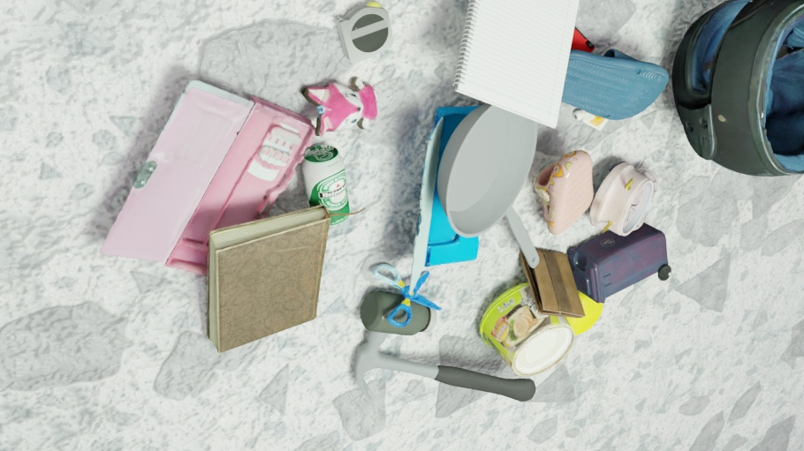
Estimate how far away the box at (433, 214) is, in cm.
112.9
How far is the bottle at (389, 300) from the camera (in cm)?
119.9
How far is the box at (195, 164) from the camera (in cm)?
95.4
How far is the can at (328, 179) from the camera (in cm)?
103.2
